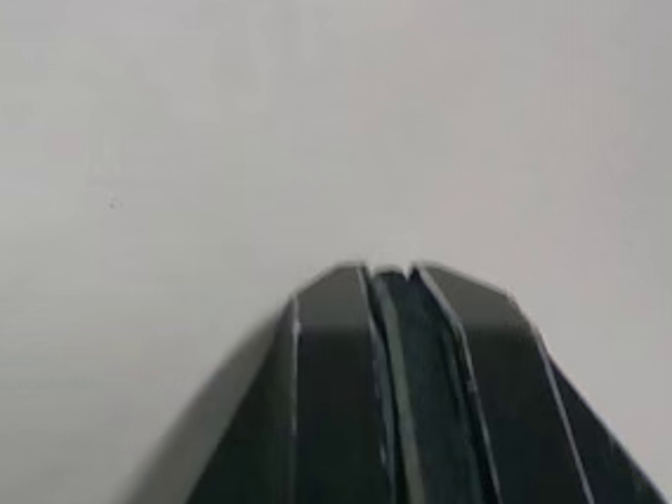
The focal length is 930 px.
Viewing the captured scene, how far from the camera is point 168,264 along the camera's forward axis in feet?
0.295

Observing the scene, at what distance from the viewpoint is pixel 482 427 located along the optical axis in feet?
0.214

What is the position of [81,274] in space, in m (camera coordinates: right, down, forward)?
(-0.023, 0.002, 0.085)

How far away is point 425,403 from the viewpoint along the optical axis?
2.69 inches

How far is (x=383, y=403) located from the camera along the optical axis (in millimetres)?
67

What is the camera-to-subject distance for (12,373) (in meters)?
0.080

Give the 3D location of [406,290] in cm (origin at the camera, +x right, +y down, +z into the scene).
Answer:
(0.6, 0.3, 8.3)

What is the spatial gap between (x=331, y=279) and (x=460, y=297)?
0.53 inches

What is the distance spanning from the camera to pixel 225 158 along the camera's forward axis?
95 mm

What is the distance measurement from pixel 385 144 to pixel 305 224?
0.016 m

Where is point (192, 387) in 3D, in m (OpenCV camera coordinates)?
(-0.014, 0.013, 0.090)

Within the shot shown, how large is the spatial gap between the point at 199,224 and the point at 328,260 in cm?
1.6

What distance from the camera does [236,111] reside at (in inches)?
3.81

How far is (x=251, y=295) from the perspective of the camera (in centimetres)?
9.5

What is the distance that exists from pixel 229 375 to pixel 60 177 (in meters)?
0.025

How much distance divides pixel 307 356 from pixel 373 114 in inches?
1.78

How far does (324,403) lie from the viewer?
0.066 metres
